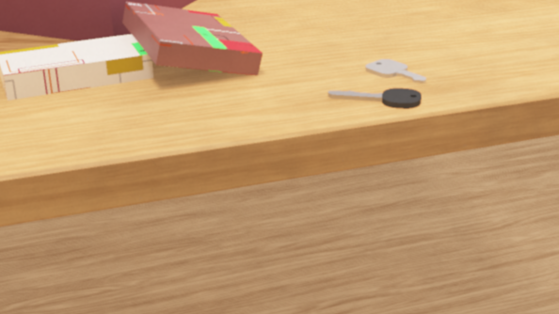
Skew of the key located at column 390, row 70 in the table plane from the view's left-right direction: 49 deg
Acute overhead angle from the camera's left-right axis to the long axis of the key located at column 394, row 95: 12 deg
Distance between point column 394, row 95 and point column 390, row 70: 44 millimeters
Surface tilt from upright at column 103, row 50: 90 deg
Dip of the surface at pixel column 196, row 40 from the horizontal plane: 14 deg
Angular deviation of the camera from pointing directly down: 63 deg
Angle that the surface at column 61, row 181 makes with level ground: 90 deg
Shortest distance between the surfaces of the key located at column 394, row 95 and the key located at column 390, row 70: 19 millimeters
